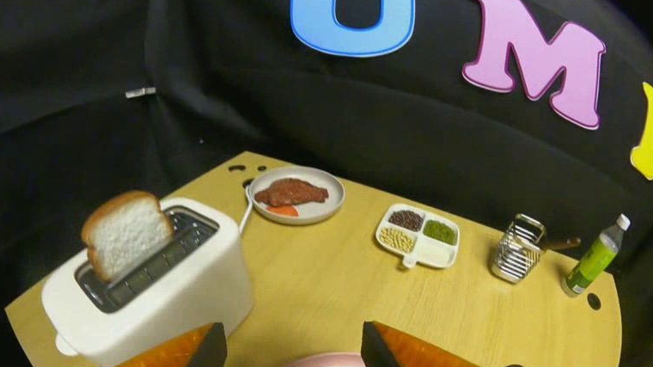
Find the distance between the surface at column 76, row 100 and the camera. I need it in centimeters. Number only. 49.7
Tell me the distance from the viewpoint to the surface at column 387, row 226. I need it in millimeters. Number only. 502
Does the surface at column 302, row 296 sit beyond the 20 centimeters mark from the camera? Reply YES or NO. YES
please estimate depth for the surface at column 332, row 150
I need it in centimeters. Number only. 70.9
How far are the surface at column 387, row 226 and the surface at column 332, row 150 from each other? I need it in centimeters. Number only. 29.2
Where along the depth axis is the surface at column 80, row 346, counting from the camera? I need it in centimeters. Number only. 10.1
